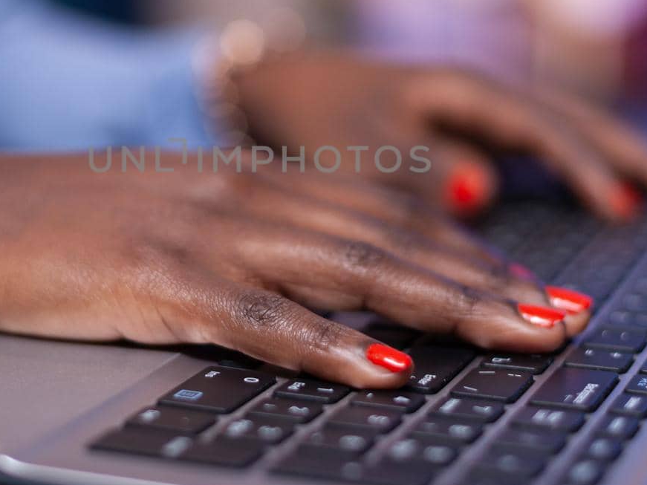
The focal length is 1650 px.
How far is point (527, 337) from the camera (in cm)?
43.5
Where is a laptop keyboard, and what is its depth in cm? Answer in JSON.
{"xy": [476, 387], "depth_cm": 40.9}
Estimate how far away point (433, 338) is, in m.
0.452
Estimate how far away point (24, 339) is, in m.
0.450
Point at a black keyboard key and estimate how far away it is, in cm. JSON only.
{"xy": [357, 472], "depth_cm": 35.6}
